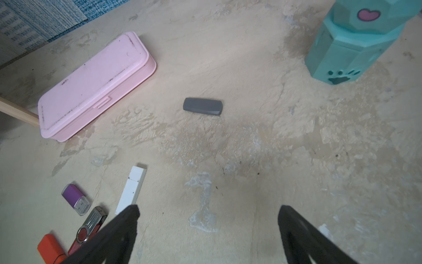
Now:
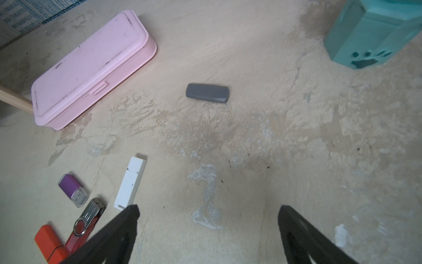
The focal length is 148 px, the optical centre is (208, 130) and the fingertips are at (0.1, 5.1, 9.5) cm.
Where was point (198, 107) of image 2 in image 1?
[194, 119]
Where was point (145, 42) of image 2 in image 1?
[146, 60]
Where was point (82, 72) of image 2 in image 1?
[87, 88]
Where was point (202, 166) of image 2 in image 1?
[198, 174]
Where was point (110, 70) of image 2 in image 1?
[113, 86]
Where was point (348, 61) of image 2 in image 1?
[326, 78]
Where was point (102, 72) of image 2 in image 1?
[106, 88]
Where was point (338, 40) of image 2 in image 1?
[315, 61]
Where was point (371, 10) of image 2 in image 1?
[337, 38]
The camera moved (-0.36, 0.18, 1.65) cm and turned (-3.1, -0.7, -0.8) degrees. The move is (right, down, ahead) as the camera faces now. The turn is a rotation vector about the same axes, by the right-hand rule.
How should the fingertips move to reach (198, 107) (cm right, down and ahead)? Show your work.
Match in image 1: (194, 119)
Lens distortion: small
Without the rotation = (194, 119) rotated by (3.1, 0.7, 0.8) degrees = (196, 111)
Disparity in y = 111 - 107 = 4 px, too small to triangulate
Estimated depth ≈ 18.8 cm
Right of the camera = (x - centre x) · depth / focal length = (198 - 208) · 18.8 / 148 = -1.3 cm
Down from the camera = (y - centre y) · depth / focal length = (107 - 130) · 18.8 / 148 = -2.9 cm
From the fingertips = (right, down, depth) - fingertips = (-1.3, -2.9, 18.8) - (0.1, 5.1, 9.5) = (-1.4, -8.0, 9.3) cm
Between the fingers? no
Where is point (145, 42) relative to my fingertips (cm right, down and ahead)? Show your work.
Match in image 1: (146, 60)
Lens distortion: small
Without the rotation = (146, 60) rotated by (3.1, 0.7, 0.8) degrees = (147, 49)
Disparity in y = 49 - 42 = 7 px, too small to triangulate
Estimated depth ≈ 20.8 cm
Right of the camera ≈ -8.9 cm
Down from the camera ≈ -11.6 cm
From the fingertips = (right, down, depth) - fingertips = (-8.9, -11.6, 20.8) - (0.1, 5.1, 9.5) = (-9.0, -16.7, 11.3) cm
Between the fingers? no
